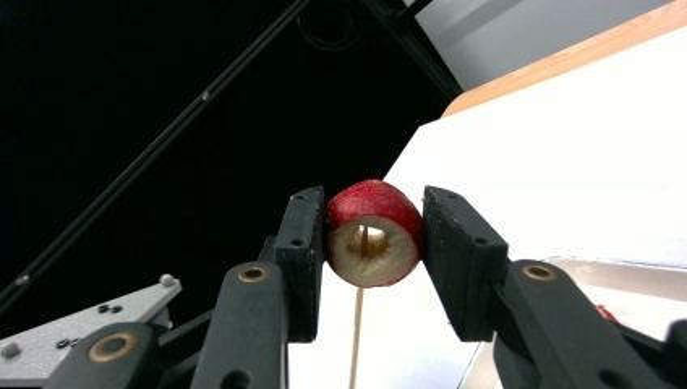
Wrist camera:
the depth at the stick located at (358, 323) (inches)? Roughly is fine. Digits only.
14
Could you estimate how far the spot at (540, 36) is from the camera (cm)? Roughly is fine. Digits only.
141
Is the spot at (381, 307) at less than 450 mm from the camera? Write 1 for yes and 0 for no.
1
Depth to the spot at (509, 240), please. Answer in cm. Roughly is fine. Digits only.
28
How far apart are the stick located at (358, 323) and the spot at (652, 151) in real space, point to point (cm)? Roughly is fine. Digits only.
27
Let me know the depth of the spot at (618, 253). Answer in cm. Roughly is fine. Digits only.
20
